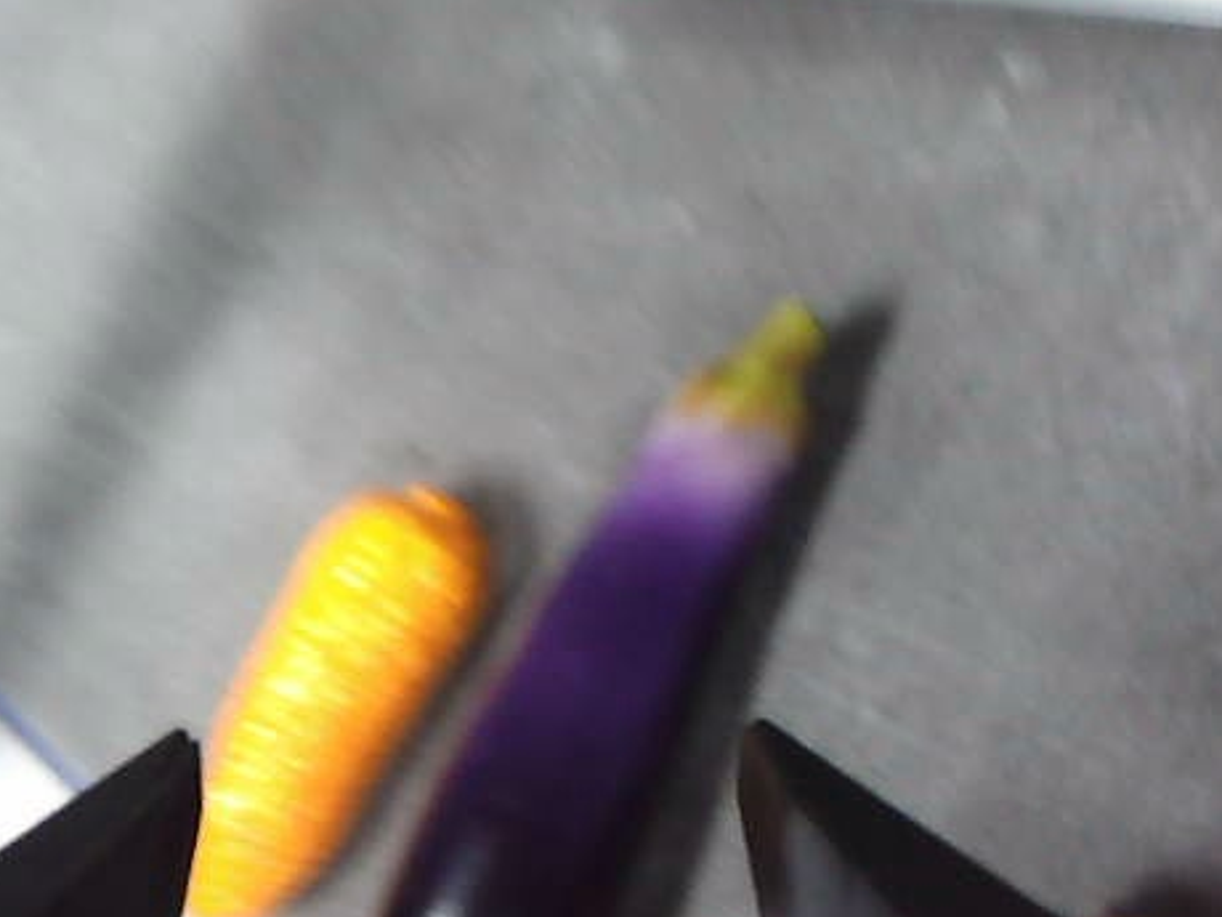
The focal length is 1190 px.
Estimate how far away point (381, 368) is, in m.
0.382
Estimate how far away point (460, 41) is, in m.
0.400
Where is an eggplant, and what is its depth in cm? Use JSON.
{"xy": [593, 724], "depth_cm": 25.7}
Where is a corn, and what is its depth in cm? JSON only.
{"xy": [328, 695], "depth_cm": 31.7}
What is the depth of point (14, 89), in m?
0.578
